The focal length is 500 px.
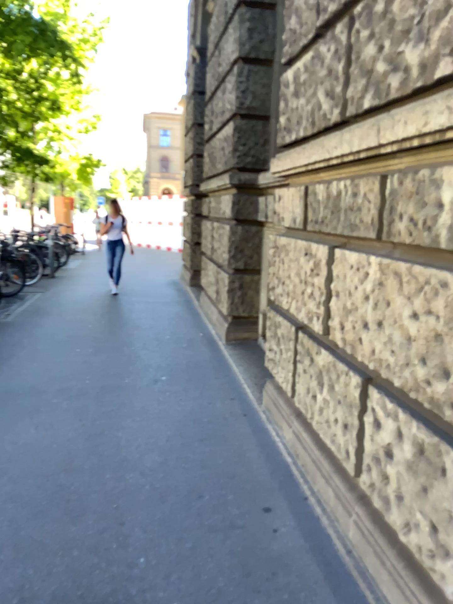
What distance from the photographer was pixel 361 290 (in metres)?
2.04

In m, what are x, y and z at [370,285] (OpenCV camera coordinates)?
(0.56, -0.06, 1.95)

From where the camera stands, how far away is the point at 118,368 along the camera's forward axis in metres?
4.54

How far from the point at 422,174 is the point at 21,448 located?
273cm

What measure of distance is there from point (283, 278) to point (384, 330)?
1.31 m

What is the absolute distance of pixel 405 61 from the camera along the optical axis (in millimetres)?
1708

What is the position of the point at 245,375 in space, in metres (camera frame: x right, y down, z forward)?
(0.16, 0.65, 4.32)

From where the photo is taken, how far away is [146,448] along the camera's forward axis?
3051 millimetres

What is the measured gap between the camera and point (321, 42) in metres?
2.53

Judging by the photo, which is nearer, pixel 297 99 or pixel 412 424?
pixel 412 424

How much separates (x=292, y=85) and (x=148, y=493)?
8.03ft

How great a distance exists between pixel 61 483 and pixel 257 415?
4.66 ft

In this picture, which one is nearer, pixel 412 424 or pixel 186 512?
pixel 412 424

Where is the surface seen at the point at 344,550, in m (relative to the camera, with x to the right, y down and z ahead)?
(0.50, 1.06, 2.12)

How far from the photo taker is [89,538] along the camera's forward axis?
223 centimetres

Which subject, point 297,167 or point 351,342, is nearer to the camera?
point 351,342

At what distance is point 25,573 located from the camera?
6.63ft

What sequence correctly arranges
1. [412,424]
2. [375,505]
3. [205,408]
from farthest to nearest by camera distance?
[205,408], [375,505], [412,424]

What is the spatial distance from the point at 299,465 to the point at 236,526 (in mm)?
556

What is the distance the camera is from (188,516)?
94.2 inches

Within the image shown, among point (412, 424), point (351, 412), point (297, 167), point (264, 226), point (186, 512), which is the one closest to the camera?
point (412, 424)

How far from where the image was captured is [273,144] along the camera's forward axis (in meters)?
4.78

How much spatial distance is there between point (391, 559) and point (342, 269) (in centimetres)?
116
